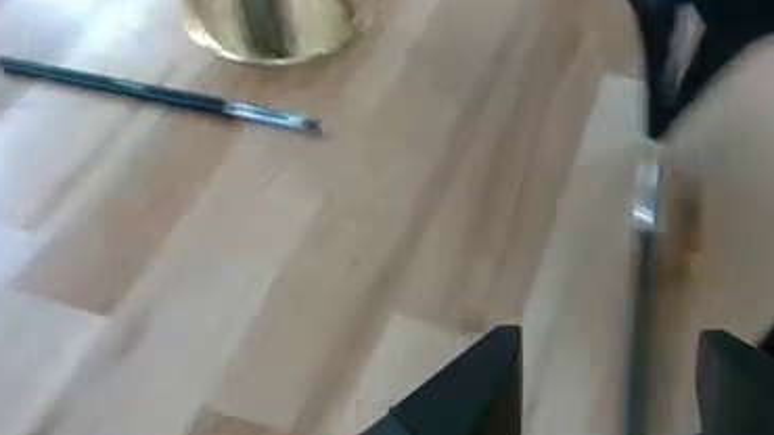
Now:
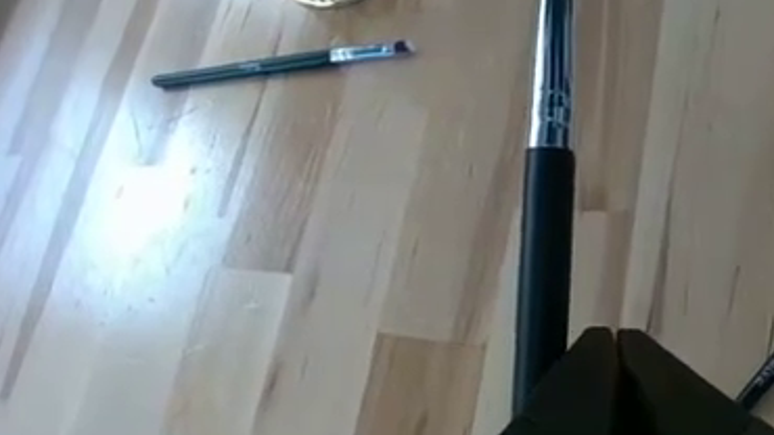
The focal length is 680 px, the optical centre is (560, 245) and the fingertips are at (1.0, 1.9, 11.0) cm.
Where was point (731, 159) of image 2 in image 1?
[609, 319]
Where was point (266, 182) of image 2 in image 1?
[106, 209]
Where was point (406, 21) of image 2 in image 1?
[322, 104]
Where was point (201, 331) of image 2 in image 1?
out of view
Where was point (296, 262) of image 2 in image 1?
[118, 305]
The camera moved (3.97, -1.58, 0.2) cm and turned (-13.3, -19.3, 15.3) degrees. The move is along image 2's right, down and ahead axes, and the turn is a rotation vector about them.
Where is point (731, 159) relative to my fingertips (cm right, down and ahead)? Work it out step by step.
Same point in image 1: (609, 319)
Lens distortion: small
Corrected for the turn = (609, 319) rotated by (13.3, 19.3, -15.3) degrees = (851, 110)
Parallax in x = 851 - 731 = 120 px
Pixels from centre = 851 - 560 = 291 px
Depth = (focal length × move right - pixels from centre × move ahead) / parallax = (680 × 3.97 - 291 × 0.2) / 120 = (2699.6 - 58.2) / 120 = 2641.4 / 120 = 22.0 cm
Right of the camera = (x - centre x) × depth / focal length = (731 - 560) × 22.0 / 680 = 5.5 cm
Down from the camera = (y - centre y) × depth / focal length = (159 - 245) × 22.0 / 680 = -2.8 cm
Offset = (right, down, depth) - fingertips = (5.5, -2.8, 22.0) - (1.0, 1.9, 11.0) = (4.5, -4.7, 11.0) cm
Between the fingers? no
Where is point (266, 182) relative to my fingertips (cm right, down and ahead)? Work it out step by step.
Same point in image 1: (106, 209)
Lens distortion: small
Corrected for the turn = (106, 209) rotated by (13.3, 19.3, -15.3) degrees = (364, 143)
Parallax in x = 364 - 266 = 98 px
Pixels from centre = 364 - 560 = -196 px
Depth = (focal length × move right - pixels from centre × move ahead) / parallax = (680 × 3.97 - (-196) × 0.2) / 98 = (2699.6 - (-39.2)) / 98 = 2738.8 / 98 = 27.9 cm
Right of the camera = (x - centre x) × depth / focal length = (266 - 560) × 27.9 / 680 = -12.1 cm
Down from the camera = (y - centre y) × depth / focal length = (182 - 245) × 27.9 / 680 = -2.6 cm
Offset = (right, down, depth) - fingertips = (-12.1, -2.6, 27.9) - (1.0, 1.9, 11.0) = (-13.1, -4.5, 16.9) cm
Between the fingers? no
